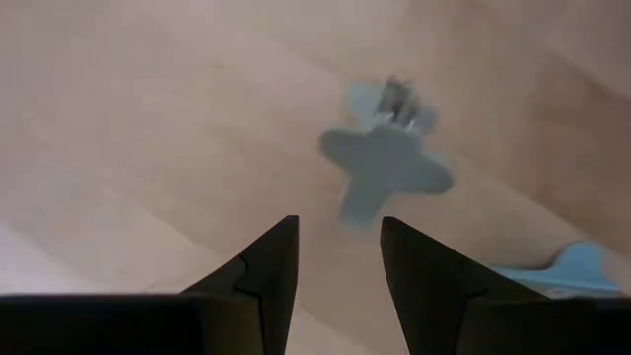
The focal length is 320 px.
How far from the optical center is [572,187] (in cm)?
11.8

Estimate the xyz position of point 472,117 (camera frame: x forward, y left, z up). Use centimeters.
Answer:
(11.9, -5.9, 2.2)

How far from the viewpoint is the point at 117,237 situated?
14.6 centimetres

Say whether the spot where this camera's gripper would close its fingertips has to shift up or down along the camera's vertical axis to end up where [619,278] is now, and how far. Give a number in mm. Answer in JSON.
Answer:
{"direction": "down", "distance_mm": 20}

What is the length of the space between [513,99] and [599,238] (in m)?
0.063

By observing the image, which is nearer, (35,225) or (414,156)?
(414,156)

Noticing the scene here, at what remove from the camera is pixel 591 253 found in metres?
0.121

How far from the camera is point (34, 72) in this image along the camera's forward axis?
0.451ft

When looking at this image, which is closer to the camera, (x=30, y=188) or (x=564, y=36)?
(x=564, y=36)

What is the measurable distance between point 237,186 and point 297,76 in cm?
5.1

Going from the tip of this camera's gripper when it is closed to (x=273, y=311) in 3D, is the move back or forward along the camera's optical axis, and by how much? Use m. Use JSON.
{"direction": "back", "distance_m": 0.041}

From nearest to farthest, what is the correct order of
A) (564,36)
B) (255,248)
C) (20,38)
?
(255,248) → (564,36) → (20,38)

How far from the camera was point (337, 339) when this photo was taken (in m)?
0.140

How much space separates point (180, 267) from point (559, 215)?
158mm

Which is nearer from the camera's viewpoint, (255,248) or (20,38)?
(255,248)

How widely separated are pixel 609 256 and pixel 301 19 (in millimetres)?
148

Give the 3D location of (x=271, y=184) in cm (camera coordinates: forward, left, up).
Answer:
(13.3, 1.8, -0.3)

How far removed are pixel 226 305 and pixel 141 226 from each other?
0.120m

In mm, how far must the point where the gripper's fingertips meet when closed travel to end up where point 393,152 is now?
38

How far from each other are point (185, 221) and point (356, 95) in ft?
0.297

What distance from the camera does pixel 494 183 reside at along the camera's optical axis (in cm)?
12.1

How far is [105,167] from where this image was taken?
5.54 inches

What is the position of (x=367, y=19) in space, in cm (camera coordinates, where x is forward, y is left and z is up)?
(11.8, -2.0, 5.9)

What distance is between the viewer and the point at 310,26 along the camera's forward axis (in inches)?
4.75

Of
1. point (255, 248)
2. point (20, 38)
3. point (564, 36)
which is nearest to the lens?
point (255, 248)

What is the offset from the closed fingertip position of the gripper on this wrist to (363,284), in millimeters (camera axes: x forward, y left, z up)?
(25, -10, -27)

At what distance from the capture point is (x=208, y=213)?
0.138 metres
